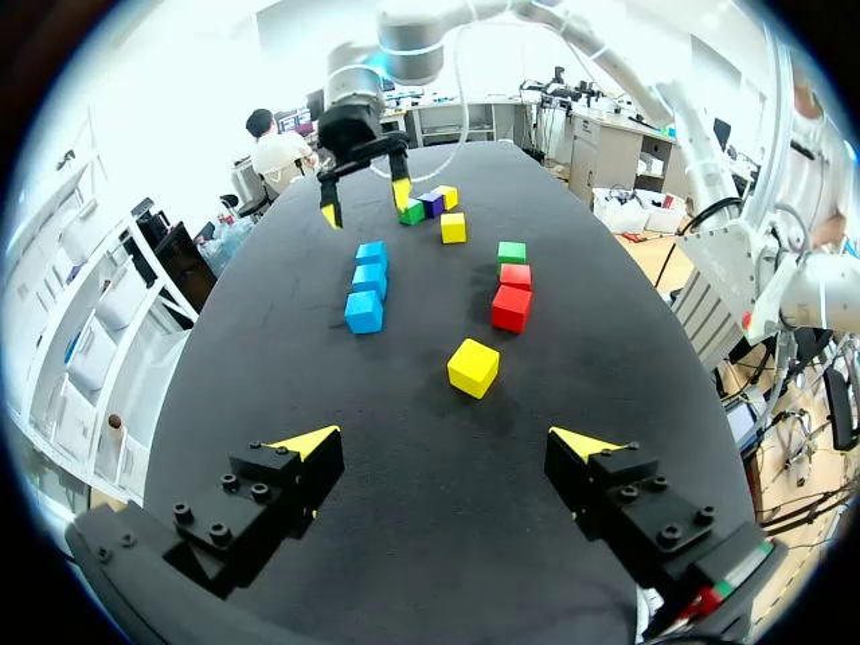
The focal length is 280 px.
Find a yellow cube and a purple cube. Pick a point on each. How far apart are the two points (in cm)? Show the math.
Yellow cube: pixel (473, 366), depth ≈ 21.3 cm
Purple cube: pixel (434, 202), depth ≈ 40.0 cm
Offset in the image plane ≈ 22.3 cm
Depth offset = 40.0 - 21.3 = 18.7 cm
Distance = √(offset in the image plane² + depth offset²) = √(22.3² + 18.7²) = 29.1 cm
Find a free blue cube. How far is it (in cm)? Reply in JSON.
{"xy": [371, 254], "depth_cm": 32.1}
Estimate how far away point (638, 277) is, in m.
0.300
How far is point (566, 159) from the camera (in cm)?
212.7
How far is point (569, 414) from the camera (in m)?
0.207
